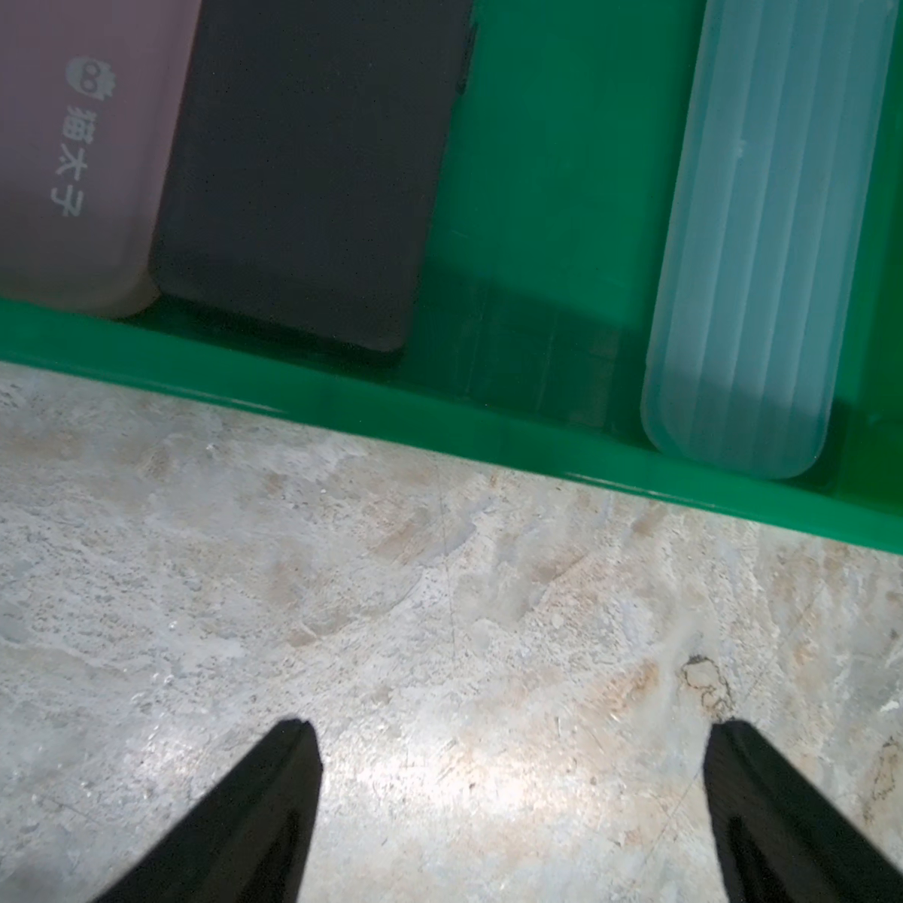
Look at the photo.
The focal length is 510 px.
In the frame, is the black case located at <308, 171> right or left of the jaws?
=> left
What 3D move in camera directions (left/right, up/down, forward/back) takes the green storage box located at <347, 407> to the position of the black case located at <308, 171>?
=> left: 1.9 cm, up: 6.2 cm, forward: 2.5 cm
